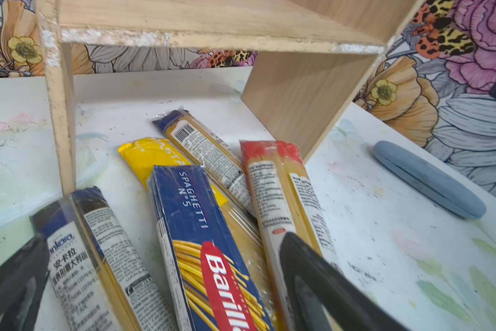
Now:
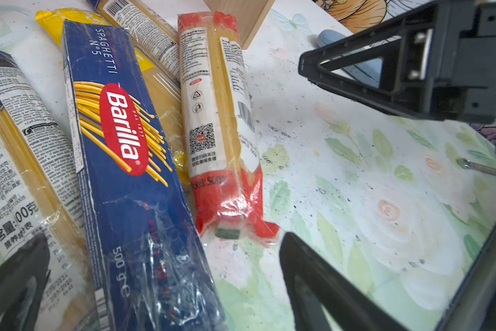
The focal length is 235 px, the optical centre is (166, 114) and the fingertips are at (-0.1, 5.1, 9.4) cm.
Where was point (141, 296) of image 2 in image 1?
out of view
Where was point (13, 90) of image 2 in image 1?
[111, 237]
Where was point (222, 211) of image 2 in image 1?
out of view
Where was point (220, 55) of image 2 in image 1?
[296, 197]
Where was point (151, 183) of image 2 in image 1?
out of view
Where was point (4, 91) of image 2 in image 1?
[104, 239]
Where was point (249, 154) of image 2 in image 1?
out of view
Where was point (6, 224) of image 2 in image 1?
out of view
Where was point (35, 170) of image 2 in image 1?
out of view
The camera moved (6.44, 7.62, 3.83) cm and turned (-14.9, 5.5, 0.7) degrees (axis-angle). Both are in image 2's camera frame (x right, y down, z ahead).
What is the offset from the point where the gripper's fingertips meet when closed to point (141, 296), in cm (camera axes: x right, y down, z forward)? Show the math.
Same point in image 1: out of view, so can't triangulate
Estimated depth ≈ 12.7 cm
Right of the camera ≈ -1.3 cm
Down from the camera ≈ 9.2 cm
From the fingertips = (right, down, depth) − fingertips = (-1.3, 9.2, 12.7) − (-0.1, 5.1, 9.4) = (-1.2, 4.1, 3.3) cm
Would the fingertips close on that exact spot? no
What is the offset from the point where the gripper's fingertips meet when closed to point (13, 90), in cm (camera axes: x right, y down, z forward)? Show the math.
Same point in image 1: (111, 237)
Lens distortion: small
Corrected for the turn = (111, 237) rotated by (14.9, -5.5, -0.7) degrees = (94, 170)
Shift in x = 94 − 13 = 81 px
Pixels from centre = 94 − 166 = -72 px
Depth = (focal length × move right − pixels from centre × move ahead) ÷ shift = (235 × 6.44 − (-72) × 3.83) ÷ 81 = (1513.4 − (-275.76)) ÷ 81 = 1789.16 ÷ 81 = 22.1 cm
Right of the camera ≈ -14.3 cm
Down from the camera ≈ -2.1 cm
From the fingertips = (right, down, depth) − fingertips = (-14.3, -2.1, 22.1) − (-0.1, 5.1, 9.4) = (-14.2, -7.2, 12.7) cm
Would the fingertips close on that exact spot? no
